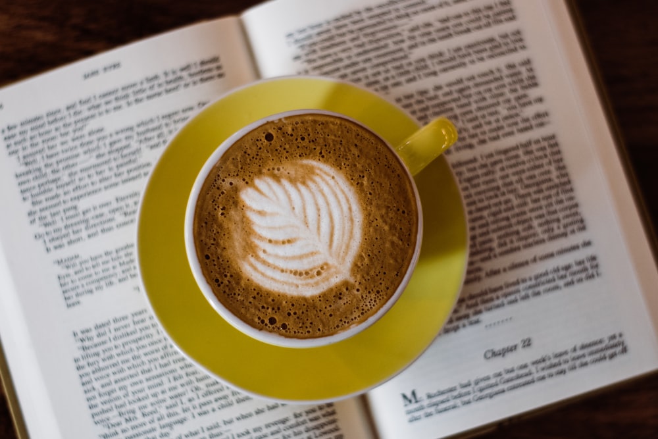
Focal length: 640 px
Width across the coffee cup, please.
3.8 inches
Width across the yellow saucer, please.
5.7 inches
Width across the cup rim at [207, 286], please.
3.7 inches
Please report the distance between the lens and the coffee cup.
10.3 inches
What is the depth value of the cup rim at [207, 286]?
10.2 inches
